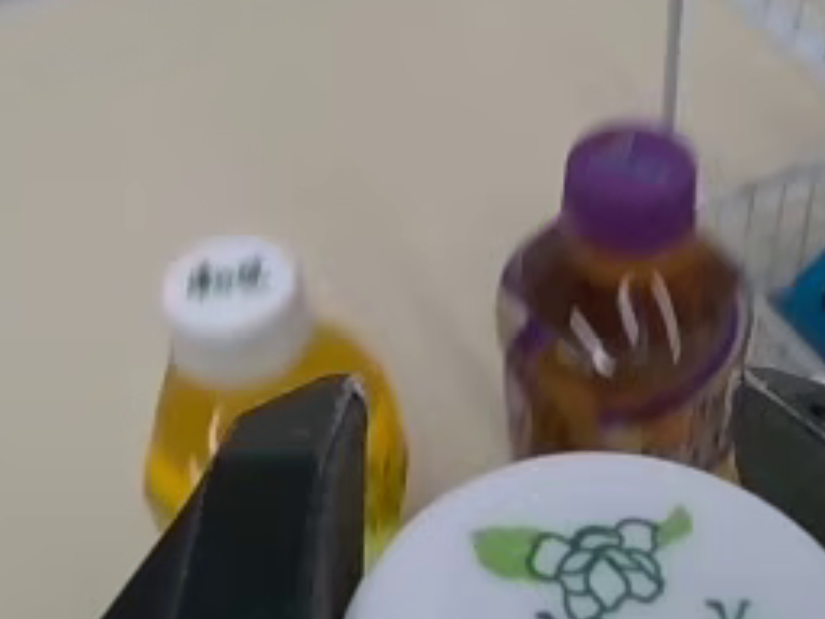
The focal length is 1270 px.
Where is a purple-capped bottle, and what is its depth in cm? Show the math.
Position in the image: (623, 311)
Endpoints: (500, 283), (747, 303)
Size in pixels = √((747 − 500)² + (303 − 283)²) = 248 px
Real size ≈ 5.9 cm
Depth = focal length × real size / size in pixels = 1270 × 5.9 / 248 = 30.2 cm
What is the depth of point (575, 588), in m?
0.072
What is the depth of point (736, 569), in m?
0.073
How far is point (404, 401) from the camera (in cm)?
43.7
